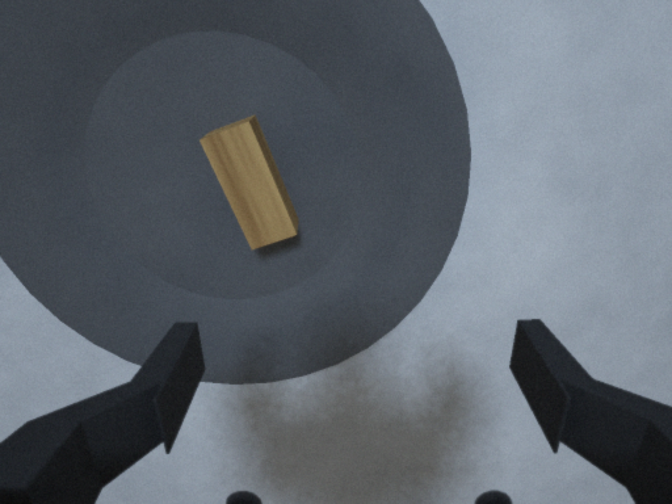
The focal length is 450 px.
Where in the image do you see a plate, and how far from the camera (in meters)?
(155, 201), 0.203 meters

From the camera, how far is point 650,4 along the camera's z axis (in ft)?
0.58

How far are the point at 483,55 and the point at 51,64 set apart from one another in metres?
0.17

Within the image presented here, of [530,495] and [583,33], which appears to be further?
[530,495]

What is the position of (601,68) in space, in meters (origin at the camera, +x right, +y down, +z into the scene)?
(0.111, -0.077, 0.188)

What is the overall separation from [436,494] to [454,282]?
16.0 centimetres

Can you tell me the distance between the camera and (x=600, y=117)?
0.20 meters

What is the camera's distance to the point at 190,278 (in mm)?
220

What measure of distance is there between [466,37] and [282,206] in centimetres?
10.1

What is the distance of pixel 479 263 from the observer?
225 mm

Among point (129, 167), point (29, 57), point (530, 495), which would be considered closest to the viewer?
point (29, 57)

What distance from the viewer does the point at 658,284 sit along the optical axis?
0.765ft

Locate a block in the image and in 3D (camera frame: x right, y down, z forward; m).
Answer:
[251,181], at (-0.034, -0.028, 0.182)

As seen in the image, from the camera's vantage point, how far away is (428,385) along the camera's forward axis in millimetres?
258

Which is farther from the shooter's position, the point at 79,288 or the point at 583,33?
the point at 79,288

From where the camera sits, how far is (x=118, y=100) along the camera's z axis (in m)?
0.18

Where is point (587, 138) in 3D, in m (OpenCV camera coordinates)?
(0.112, -0.051, 0.200)

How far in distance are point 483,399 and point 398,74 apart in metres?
0.19

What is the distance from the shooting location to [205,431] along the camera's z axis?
268 millimetres
